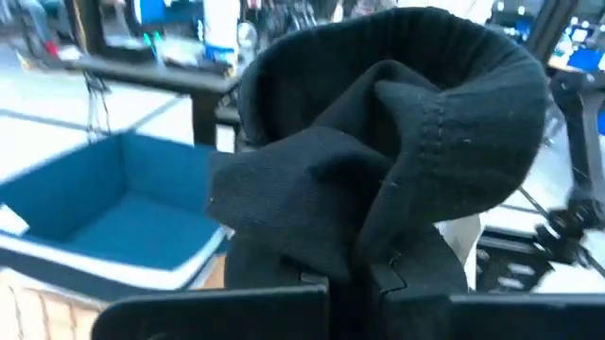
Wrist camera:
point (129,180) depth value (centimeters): 58.2
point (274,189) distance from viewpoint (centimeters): 7.8
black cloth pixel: (383,212)
